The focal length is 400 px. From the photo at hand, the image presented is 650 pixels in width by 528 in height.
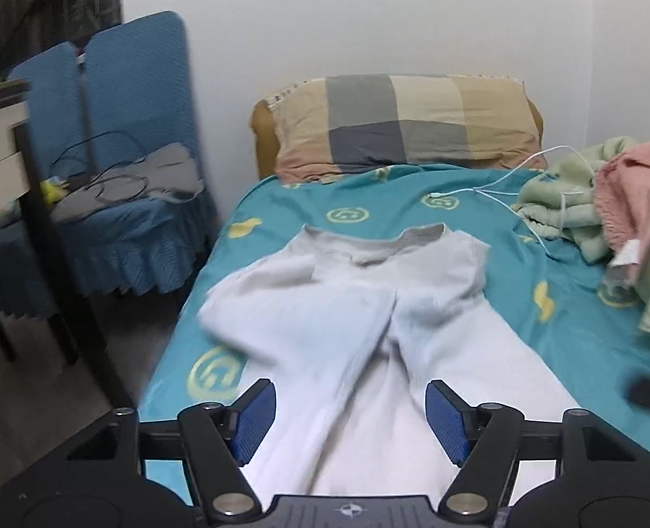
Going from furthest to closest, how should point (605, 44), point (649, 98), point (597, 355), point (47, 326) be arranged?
point (47, 326) > point (605, 44) > point (649, 98) > point (597, 355)

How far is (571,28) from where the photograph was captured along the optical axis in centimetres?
97.3

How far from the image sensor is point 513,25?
99.6 cm

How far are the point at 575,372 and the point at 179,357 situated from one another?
1.407 ft

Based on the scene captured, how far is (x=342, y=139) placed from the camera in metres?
0.912

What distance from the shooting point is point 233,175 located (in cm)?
126.6

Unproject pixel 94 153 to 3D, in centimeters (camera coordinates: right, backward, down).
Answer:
(-75.8, -111.8, -37.2)

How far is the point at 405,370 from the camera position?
33.9 cm

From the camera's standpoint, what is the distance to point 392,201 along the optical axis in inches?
29.39

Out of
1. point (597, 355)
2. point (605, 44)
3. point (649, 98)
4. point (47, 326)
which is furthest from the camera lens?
point (47, 326)

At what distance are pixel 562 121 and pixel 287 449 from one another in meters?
1.350

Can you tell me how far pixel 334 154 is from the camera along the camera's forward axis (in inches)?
35.36

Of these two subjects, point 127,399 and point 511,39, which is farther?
point 511,39

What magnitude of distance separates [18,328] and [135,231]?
84.3 cm

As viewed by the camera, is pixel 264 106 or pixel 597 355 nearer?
pixel 597 355

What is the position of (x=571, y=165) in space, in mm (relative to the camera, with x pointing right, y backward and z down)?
(474, -654, -201)

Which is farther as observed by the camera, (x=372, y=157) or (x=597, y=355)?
(x=372, y=157)

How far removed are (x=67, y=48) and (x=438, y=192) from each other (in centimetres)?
123.4

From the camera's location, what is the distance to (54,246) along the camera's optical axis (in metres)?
0.635

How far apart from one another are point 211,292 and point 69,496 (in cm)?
41.9

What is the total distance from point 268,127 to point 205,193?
0.326 metres

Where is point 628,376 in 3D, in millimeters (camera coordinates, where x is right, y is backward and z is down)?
(324, -325, 115)

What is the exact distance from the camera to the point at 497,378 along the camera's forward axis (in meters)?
0.305
